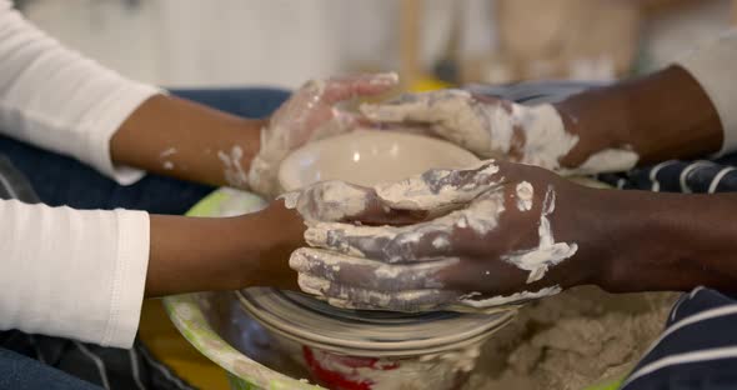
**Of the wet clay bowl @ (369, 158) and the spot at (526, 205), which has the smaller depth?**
The spot at (526, 205)

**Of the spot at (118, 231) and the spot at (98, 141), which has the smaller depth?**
The spot at (118, 231)

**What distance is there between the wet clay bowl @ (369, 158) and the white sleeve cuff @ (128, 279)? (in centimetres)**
Around 21.7 cm

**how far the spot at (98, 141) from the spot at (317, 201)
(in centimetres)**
Around 25.0 cm

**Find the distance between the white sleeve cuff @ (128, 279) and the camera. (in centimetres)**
Around 71.8 cm

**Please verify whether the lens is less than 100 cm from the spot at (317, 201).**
Yes

